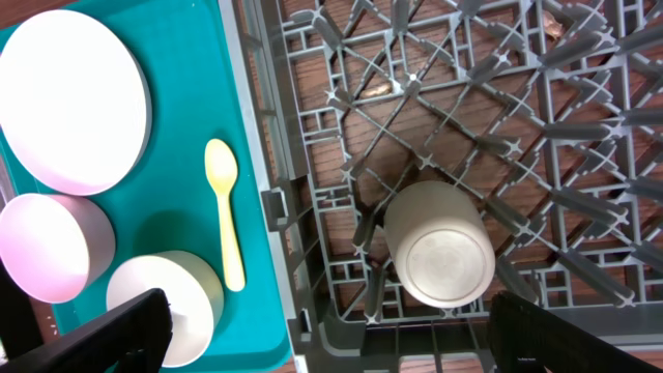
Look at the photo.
To come at the cup from its side facing away from the gripper, should you approach it from its left or right, in the camera's view?
Answer: right
Quick one, camera's view: which side of the cup is farther from the gripper, left or right?
Answer: right
